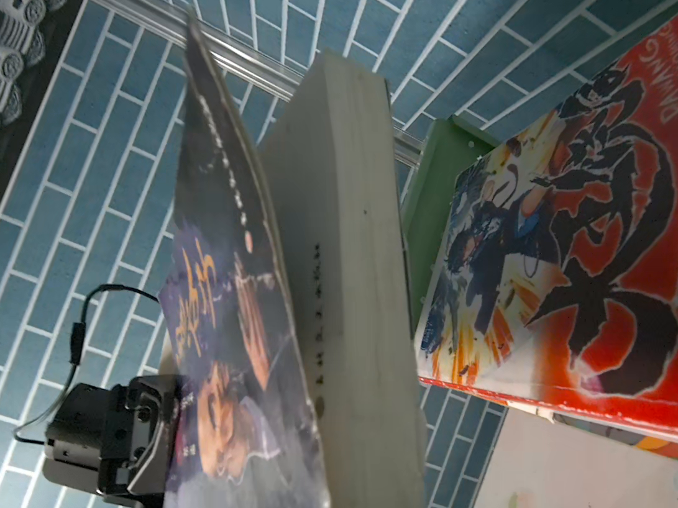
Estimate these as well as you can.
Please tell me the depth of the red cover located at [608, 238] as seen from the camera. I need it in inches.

approx. 6.2 in

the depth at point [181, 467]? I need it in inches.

approx. 7.7 in

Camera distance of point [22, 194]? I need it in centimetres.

approx. 64.8 cm

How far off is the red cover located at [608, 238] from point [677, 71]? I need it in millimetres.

approx. 62 mm

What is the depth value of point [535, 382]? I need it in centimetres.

approx. 16.8 cm

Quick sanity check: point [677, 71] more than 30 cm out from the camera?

no

